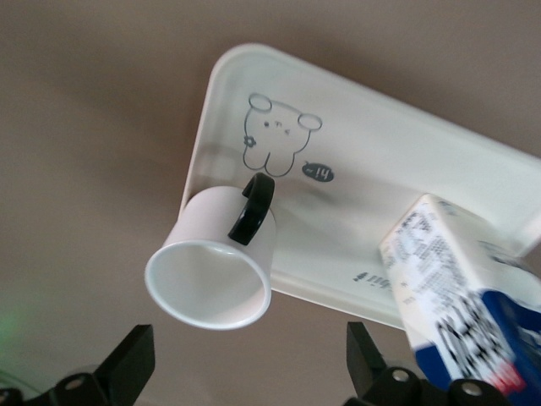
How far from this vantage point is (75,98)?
0.262 meters

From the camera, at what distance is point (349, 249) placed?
322 millimetres

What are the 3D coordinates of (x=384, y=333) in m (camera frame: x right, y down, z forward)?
(0.131, 0.150, 0.385)

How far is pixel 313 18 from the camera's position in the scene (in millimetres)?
218

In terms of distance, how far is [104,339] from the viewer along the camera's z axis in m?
0.450

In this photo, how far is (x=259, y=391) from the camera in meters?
0.487

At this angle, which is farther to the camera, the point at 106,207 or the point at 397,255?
the point at 106,207

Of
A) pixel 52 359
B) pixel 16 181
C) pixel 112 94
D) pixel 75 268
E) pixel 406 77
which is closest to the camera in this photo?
pixel 406 77

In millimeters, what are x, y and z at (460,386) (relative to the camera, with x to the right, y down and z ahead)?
(56, 54, 97)

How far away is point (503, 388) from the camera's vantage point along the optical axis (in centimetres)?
17.0

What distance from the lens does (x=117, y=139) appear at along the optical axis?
28.0cm

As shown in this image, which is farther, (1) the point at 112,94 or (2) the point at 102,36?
(1) the point at 112,94

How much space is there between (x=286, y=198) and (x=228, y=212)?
0.202 ft

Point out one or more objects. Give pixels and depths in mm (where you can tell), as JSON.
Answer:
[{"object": "tray", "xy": [380, 160], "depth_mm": 267}, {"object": "cup", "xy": [217, 262]}, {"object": "milk", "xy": [460, 313], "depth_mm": 205}]

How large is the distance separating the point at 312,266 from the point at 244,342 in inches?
6.32

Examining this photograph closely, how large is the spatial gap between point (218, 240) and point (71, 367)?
450 mm

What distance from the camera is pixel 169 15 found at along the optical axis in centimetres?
22.4

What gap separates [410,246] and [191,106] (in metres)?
0.211
